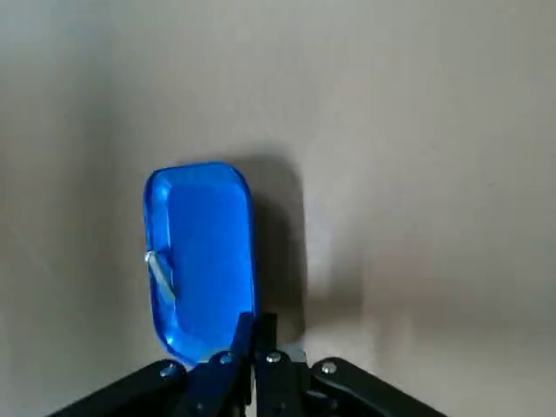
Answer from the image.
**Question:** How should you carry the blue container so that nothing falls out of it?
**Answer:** I should grip it firmly by the rim and keep it level while moving it slowly.

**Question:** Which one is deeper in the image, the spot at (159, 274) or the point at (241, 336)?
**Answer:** The spot at (159, 274).

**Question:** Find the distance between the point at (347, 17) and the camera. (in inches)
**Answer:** 5.5 inches.

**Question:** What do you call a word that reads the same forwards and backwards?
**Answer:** A word like that is called a palindrome.

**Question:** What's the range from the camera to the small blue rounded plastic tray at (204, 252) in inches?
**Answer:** 6.8 inches.

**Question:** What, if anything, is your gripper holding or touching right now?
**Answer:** The gripper's fingers are at the near edge of the blue tray and seem to be pinching its rim.

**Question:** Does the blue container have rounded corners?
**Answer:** Yes, its corners are rounded.

